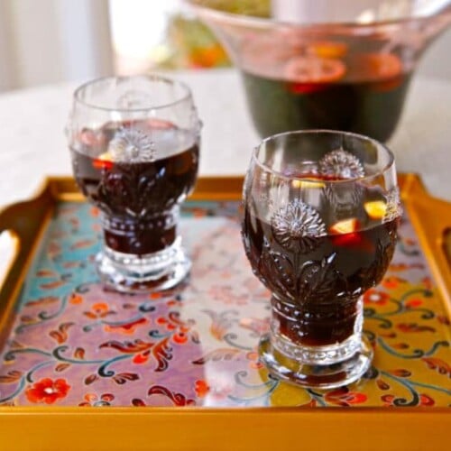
Taking its longest dimension, the embossed glass goblet at pixel <318, 247> measures about 0.148 m.
For the embossed glass goblet at pixel <318, 247>, the width is 0.086 m.
The length of the glass foot at pixel <315, 370> is about 0.063 m.
The span of the glass rim at pixel <323, 133> along its longest direction is 0.083 m.
The embossed glass goblet at pixel <318, 247> appears at a camera distance of 0.739 m.
